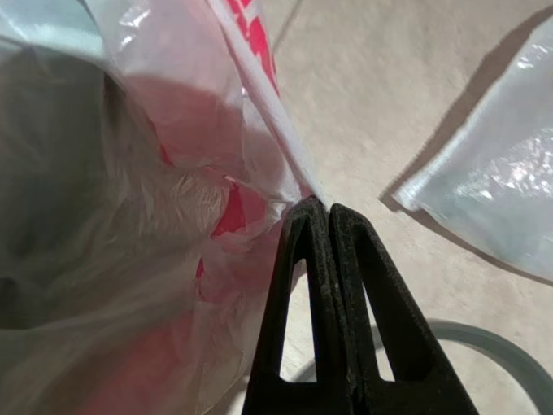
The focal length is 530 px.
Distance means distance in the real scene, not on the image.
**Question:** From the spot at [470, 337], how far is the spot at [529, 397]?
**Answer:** Around 68 mm

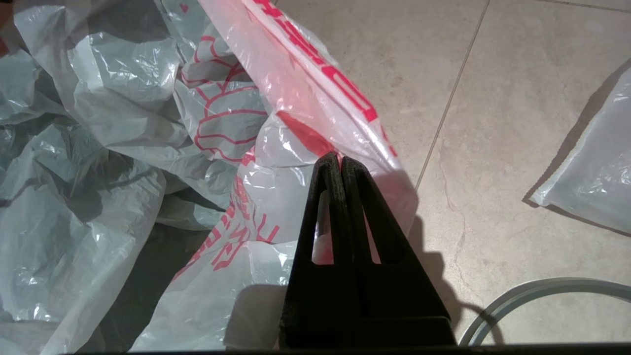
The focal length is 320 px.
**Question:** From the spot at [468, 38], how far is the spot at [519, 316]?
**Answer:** Around 338 mm

